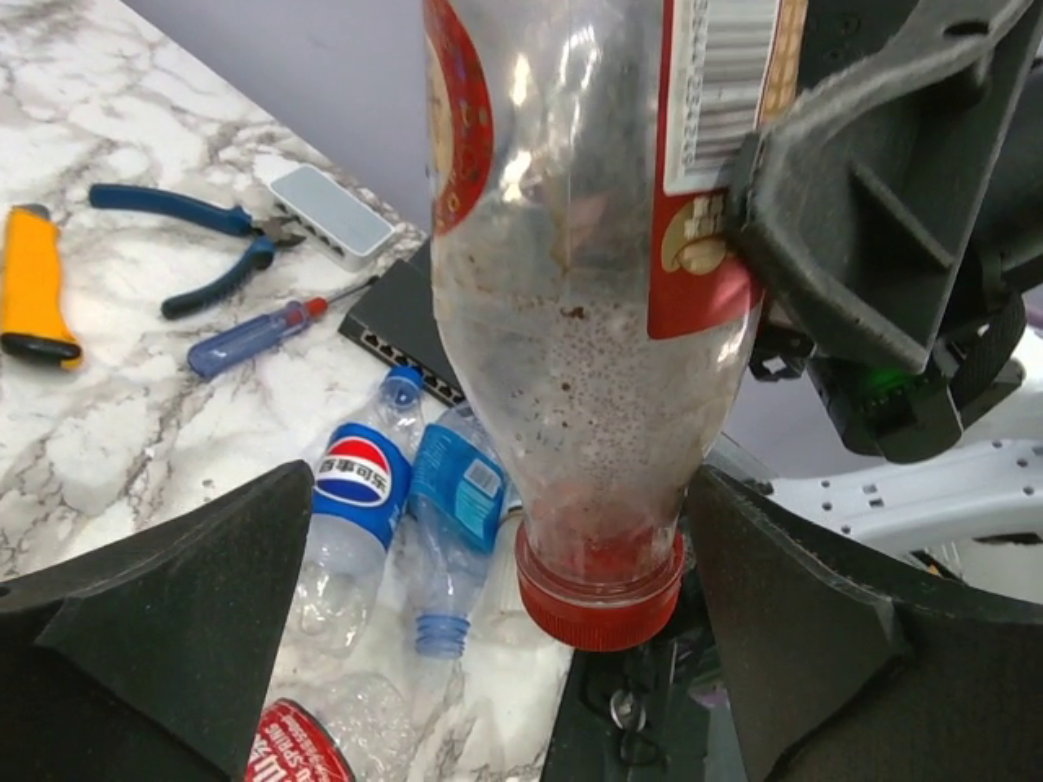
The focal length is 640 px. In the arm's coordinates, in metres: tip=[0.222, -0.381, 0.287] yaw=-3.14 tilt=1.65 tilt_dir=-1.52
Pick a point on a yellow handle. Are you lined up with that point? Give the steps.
Yellow handle: pixel (35, 333)
Where the gripper would land if lowered vertically: (498, 479)
Offset right in the picture: about -0.177 m
Offset up in the picture: about 0.189 m
Picture right, in the arm's axes = (cos(yaw), sin(yaw)) = (cos(-3.14), sin(-3.14)) = (-1.000, -0.002)
Picture up, in the arm's axes = (-sin(yaw), cos(yaw)) = (0.002, -1.000)
Move = offset right * picture right + offset up * picture up = -0.177 * (-1.000, -0.002) + 0.189 * (0.002, -1.000) = (0.177, -0.189) m
New position = tip + move = (0.222, -0.381) + (0.177, -0.189) = (0.399, -0.570) m
Distance to move = sqrt(0.177^2 + (-0.189)^2) = 0.259 m
Lined up (within 0.02 m)? 0.259 >= 0.02, so no
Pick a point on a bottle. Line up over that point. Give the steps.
Bottle: pixel (364, 471)
Where the gripper would land if lowered vertically: (498, 479)
Offset right in the picture: about 0.020 m (as if seen from straight overhead; perspective puts the point's pixel left of the landing spot)
Offset up in the picture: about 0.154 m
Picture right, in the arm's axes = (cos(yaw), sin(yaw)) = (cos(-3.14), sin(-3.14)) = (-1.000, -0.002)
Picture up, in the arm's axes = (-sin(yaw), cos(yaw)) = (0.002, -1.000)
Move = offset right * picture right + offset up * picture up = 0.020 * (-1.000, -0.002) + 0.154 * (0.002, -1.000) = (-0.020, -0.154) m
New position = tip + move = (0.222, -0.381) + (-0.020, -0.154) = (0.202, -0.535) m
Distance to move = sqrt((-0.020)^2 + (-0.154)^2) = 0.155 m
Lined up to begin with (within 0.02 m)? 0.155 >= 0.02, so no
